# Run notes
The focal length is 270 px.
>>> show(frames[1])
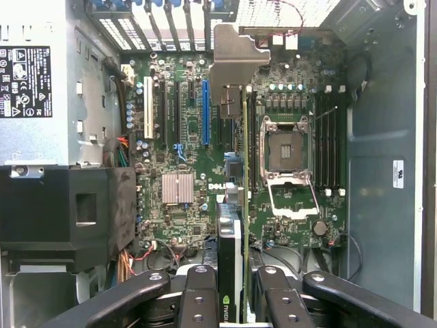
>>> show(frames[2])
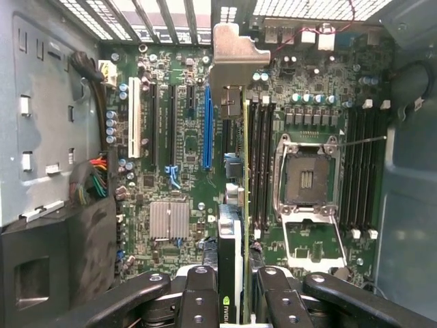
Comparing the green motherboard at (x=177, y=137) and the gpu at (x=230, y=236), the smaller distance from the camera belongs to the gpu.
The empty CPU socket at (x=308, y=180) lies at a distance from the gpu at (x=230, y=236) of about 213mm.
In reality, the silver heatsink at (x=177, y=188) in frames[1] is 45mm wide.
